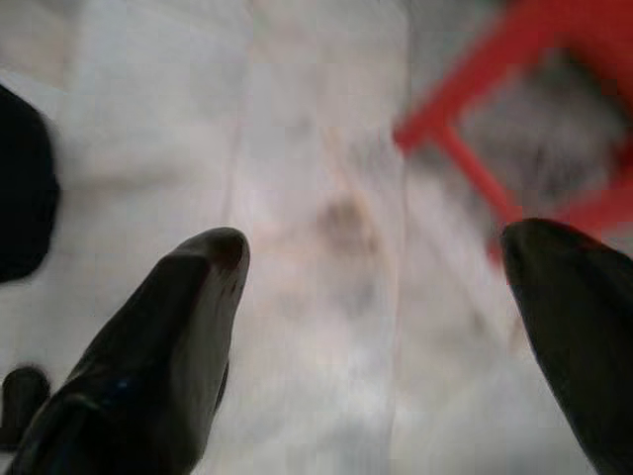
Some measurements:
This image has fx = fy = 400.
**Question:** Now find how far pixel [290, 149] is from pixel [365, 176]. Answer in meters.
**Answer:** 0.148 meters

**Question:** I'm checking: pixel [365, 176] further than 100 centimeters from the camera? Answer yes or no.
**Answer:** no

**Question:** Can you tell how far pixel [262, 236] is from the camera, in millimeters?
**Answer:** 708 millimeters

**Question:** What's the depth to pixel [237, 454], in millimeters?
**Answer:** 646 millimeters

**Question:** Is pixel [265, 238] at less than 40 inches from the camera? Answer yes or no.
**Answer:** yes

